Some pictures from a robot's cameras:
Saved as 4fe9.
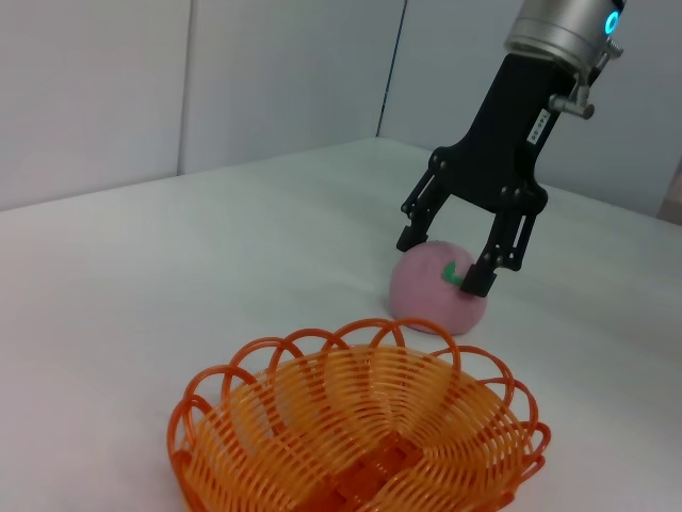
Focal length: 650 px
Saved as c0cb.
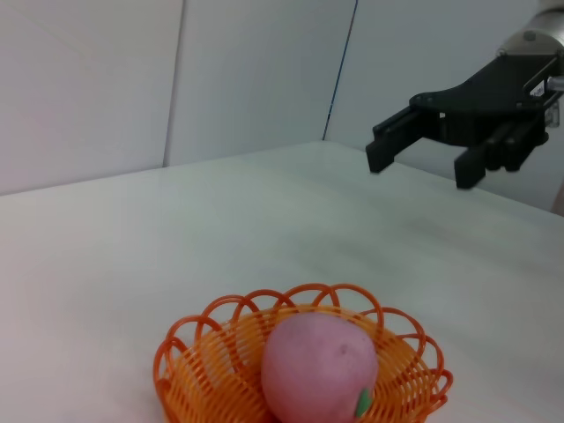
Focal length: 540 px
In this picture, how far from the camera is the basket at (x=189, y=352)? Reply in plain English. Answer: The range from the camera to the basket at (x=189, y=352) is 27 centimeters.
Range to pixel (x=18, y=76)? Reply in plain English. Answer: The depth of pixel (x=18, y=76) is 44 centimeters.
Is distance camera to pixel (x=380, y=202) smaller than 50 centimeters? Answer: No
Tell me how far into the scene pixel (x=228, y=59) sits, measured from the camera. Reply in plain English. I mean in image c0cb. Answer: The camera's distance to pixel (x=228, y=59) comes out to 63 centimeters.
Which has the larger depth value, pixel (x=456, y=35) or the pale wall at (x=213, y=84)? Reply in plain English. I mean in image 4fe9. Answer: Seen from the camera, of pixel (x=456, y=35) and the pale wall at (x=213, y=84) the further one is pixel (x=456, y=35).
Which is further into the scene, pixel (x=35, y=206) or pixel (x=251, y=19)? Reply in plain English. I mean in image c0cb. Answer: Seen from the camera, of pixel (x=35, y=206) and pixel (x=251, y=19) the further one is pixel (x=251, y=19).
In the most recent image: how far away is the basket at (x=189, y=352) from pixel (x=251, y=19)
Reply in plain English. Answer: Going straight from pixel (x=251, y=19) to the basket at (x=189, y=352) covers 48 centimeters.
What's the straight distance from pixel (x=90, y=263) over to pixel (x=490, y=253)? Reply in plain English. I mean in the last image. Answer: The vector from pixel (x=90, y=263) to pixel (x=490, y=253) has a length of 40 centimeters.
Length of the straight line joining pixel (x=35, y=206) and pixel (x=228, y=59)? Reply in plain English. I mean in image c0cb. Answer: Pixel (x=228, y=59) lies at a distance from pixel (x=35, y=206) of about 29 centimeters.
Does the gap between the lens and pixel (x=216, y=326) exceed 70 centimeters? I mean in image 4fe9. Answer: No
